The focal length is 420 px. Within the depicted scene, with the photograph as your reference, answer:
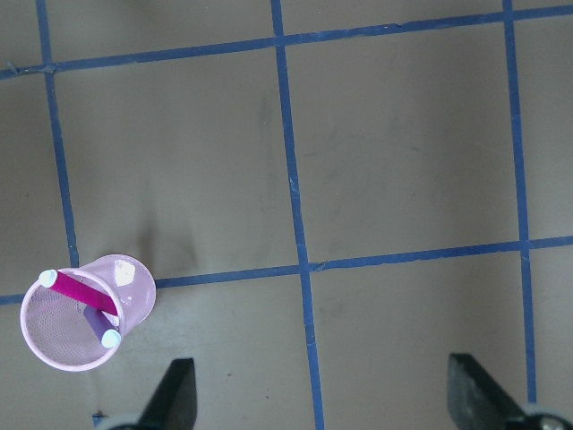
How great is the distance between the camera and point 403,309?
0.45 metres

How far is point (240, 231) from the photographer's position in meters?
0.44

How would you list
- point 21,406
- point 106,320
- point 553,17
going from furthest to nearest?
point 21,406 → point 553,17 → point 106,320

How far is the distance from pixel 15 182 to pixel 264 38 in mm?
302

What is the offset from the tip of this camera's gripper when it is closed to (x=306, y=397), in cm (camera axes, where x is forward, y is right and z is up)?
(29.5, 0.9, -14.1)

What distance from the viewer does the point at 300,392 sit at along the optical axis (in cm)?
45.6

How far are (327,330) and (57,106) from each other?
1.212ft

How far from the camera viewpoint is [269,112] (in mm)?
431

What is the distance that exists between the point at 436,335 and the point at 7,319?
467 millimetres

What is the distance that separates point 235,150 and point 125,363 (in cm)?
26.0

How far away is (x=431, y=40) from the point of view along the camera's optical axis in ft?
1.39

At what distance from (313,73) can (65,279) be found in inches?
11.85

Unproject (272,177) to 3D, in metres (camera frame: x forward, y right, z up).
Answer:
(0.436, -0.016, 0.041)

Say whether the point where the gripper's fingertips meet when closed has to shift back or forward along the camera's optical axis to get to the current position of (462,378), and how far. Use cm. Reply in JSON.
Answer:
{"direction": "back", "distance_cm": 2.8}

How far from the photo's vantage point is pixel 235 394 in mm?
456

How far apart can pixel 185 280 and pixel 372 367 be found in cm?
22.4

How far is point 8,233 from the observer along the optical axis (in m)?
0.44

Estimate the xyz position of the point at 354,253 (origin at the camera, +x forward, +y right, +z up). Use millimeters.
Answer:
(442, 71, -39)

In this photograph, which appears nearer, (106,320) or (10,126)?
(106,320)

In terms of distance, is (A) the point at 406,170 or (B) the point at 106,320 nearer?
(B) the point at 106,320

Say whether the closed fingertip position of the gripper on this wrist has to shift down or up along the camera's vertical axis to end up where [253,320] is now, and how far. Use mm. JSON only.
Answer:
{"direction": "down", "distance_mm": 54}

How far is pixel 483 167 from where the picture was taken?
1.424 ft

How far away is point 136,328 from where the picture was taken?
1.474 ft

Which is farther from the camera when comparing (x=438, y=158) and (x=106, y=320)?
(x=438, y=158)

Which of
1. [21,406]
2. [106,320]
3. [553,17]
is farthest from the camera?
[21,406]

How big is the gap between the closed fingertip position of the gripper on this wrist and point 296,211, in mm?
285

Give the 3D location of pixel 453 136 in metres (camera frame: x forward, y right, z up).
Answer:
(0.432, 0.172, 0.083)
